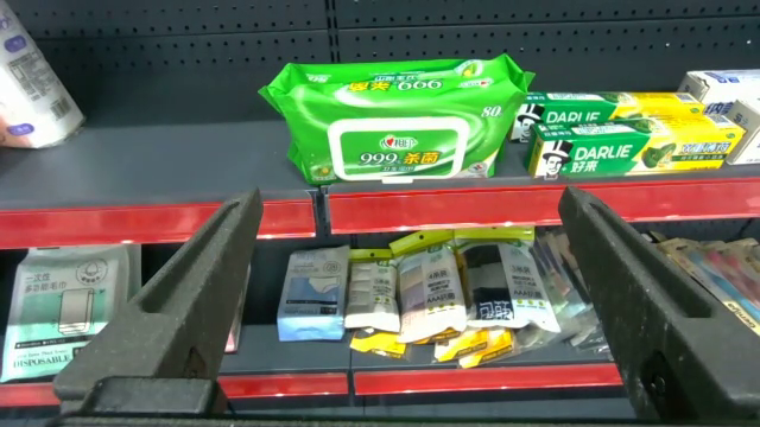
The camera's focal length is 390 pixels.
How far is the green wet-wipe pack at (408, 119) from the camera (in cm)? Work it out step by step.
Real size ≈ 18.3 cm
Opposite edges: (289, 125), (514, 115)
Size in pixels = √((514 - 289)² + (125 - 115)²) = 225 px
Distance = focal length · real size / size in pixels = 390 · 18.3 / 225 = 31.7 cm
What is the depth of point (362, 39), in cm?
55.5
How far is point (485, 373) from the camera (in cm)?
69.3
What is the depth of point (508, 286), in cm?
68.1
